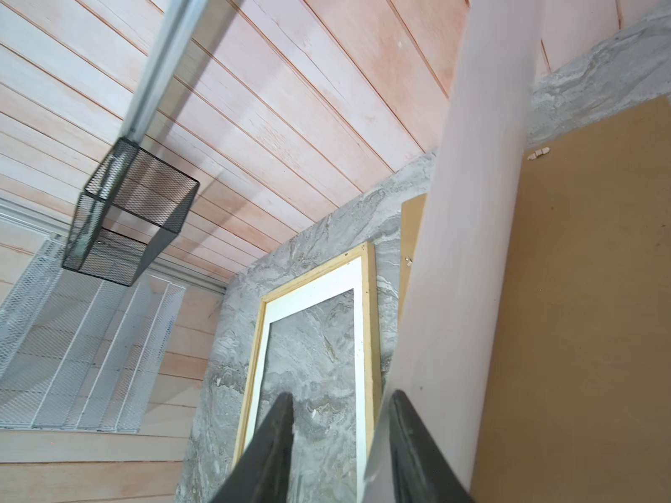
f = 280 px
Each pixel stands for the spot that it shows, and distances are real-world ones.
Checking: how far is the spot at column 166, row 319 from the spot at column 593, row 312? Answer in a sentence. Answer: A string stretched from the spot at column 166, row 319 to the spot at column 593, row 312 would measure 33.0 inches.
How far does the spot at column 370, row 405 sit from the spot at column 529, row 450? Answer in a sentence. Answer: The Euclidean distance from the spot at column 529, row 450 to the spot at column 370, row 405 measures 6.7 inches.
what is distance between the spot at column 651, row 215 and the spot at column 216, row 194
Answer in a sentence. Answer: The straight-line distance between the spot at column 651, row 215 and the spot at column 216, row 194 is 26.2 inches.
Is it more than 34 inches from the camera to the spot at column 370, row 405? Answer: nope
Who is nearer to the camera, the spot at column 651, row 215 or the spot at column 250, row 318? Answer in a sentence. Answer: In the depth comparison of the spot at column 651, row 215 and the spot at column 250, row 318, the closer one is the spot at column 651, row 215.
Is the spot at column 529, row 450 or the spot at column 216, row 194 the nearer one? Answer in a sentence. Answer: The spot at column 529, row 450 and the spot at column 216, row 194 differ in depth, and the closer of them is the spot at column 529, row 450.
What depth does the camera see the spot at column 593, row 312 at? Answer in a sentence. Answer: As far as I can tell, the spot at column 593, row 312 is 9.8 inches from the camera.
